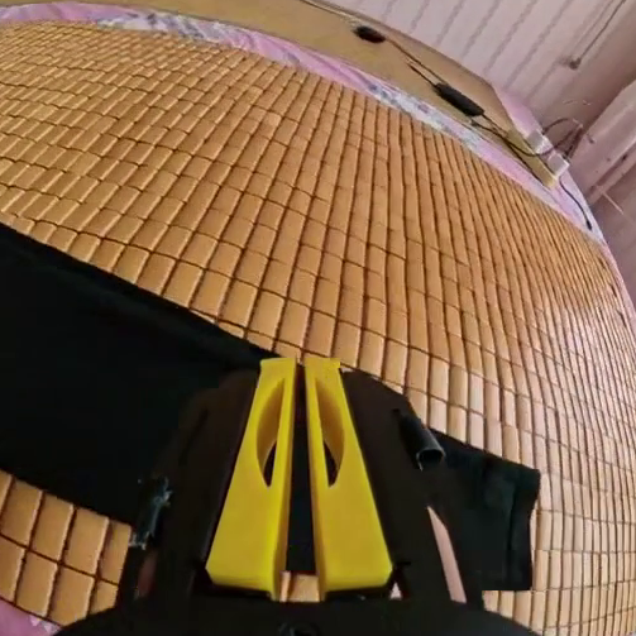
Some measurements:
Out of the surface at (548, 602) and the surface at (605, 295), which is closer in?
the surface at (548, 602)
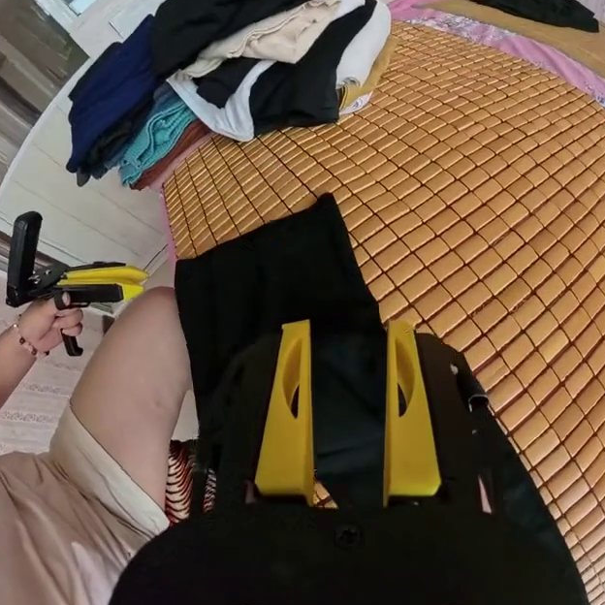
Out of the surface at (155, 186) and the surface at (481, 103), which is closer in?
the surface at (481, 103)
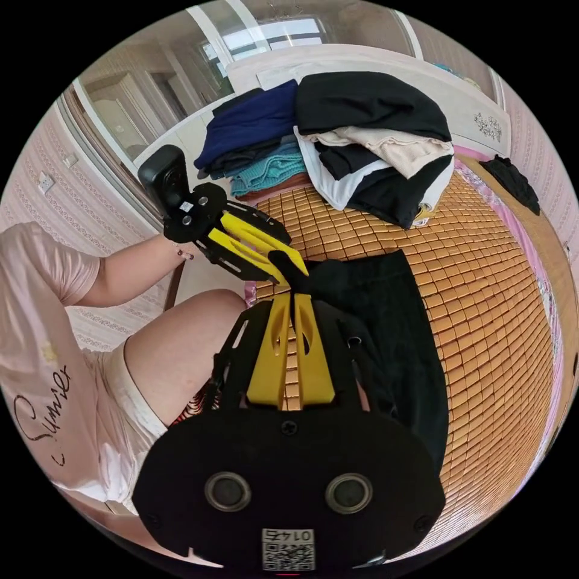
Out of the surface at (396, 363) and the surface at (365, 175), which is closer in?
the surface at (396, 363)
